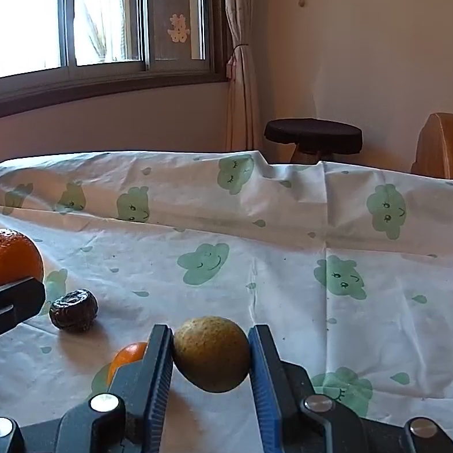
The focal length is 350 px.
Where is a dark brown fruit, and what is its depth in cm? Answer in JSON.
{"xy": [74, 310], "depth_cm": 23.5}
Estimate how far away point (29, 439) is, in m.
0.065
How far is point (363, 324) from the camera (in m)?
0.239
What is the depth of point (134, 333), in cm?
24.2
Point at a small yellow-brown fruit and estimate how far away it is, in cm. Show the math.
Pixel: (212, 353)
Endpoints: (211, 315), (213, 392)
Apparent span = sqrt((213 - 211)**2 + (392 - 315)**2) = 77 px
Real span ~ 2.5 cm
Depth = focal length * real span / apparent span = 350 * 2.5 / 77 = 11.4 cm
